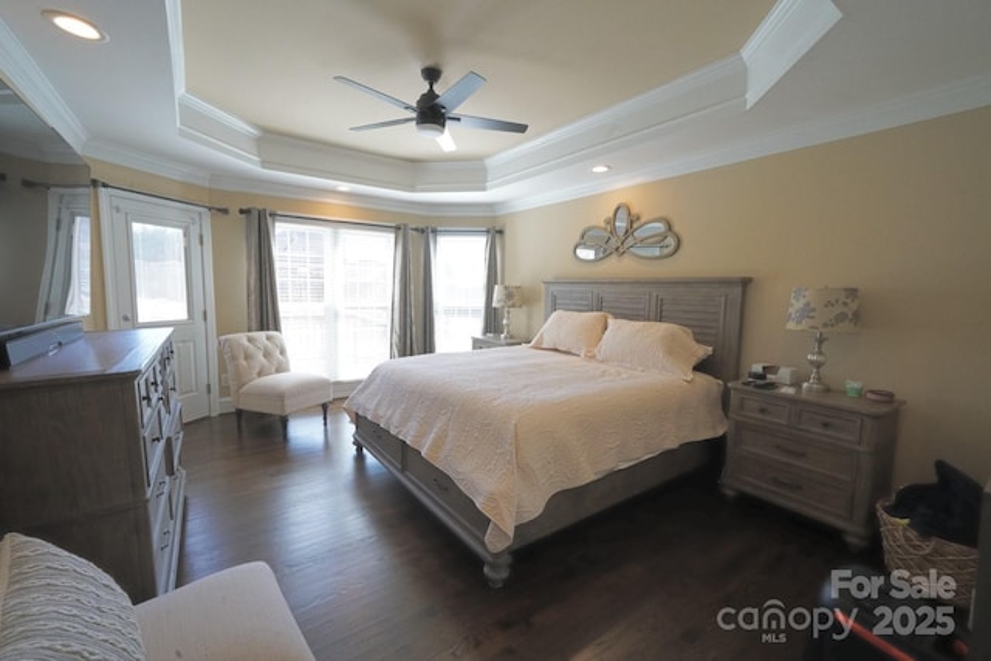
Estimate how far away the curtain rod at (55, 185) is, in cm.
161.3
